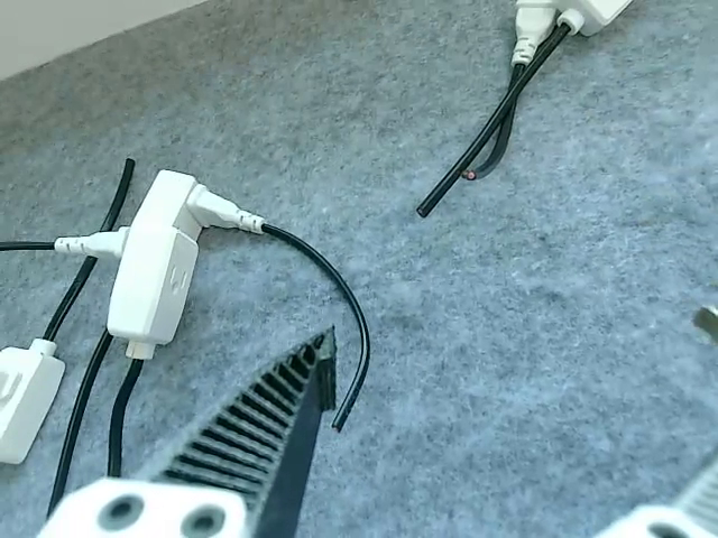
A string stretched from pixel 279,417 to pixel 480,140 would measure 177 millimetres.
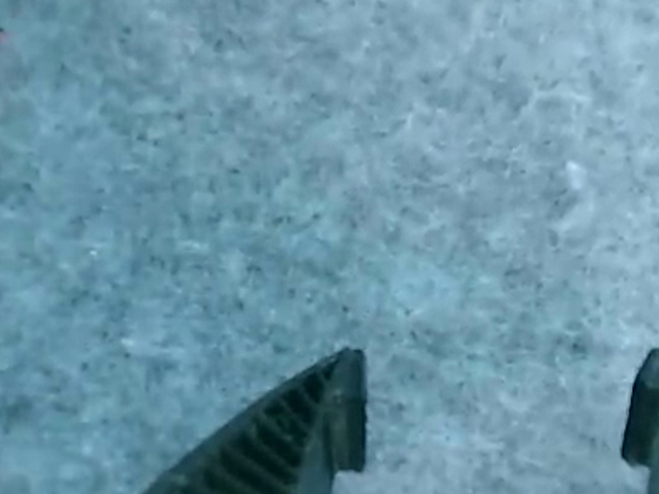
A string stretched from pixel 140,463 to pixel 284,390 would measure 36 millimetres.
